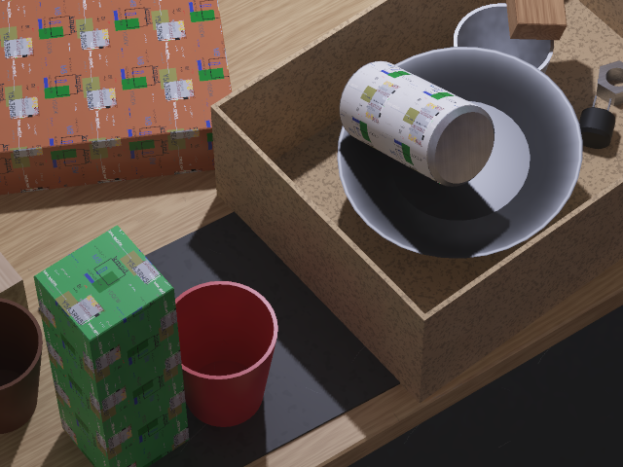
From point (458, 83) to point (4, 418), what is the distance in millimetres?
459

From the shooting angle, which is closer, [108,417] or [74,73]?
[108,417]

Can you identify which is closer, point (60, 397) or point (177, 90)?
point (60, 397)

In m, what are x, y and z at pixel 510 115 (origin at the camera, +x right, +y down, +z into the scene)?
(0.162, -0.096, 1.868)

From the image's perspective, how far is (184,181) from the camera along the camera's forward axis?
1.93 metres

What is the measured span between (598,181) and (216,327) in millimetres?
359

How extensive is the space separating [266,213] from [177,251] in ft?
0.28

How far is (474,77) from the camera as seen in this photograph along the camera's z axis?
188.1cm

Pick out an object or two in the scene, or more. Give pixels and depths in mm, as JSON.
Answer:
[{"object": "charger", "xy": [597, 126], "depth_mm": 1919}, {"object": "box", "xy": [114, 352], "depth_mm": 1614}]

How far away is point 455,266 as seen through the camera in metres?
1.87

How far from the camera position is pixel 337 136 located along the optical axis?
76.70 inches

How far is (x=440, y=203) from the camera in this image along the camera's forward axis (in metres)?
1.84

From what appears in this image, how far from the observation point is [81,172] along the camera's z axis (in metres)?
1.91

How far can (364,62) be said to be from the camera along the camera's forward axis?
6.315ft

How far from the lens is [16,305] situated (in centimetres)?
175.6

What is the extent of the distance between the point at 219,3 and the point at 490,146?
0.37 m

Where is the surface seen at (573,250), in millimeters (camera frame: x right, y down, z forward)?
(205, 13, 1801)
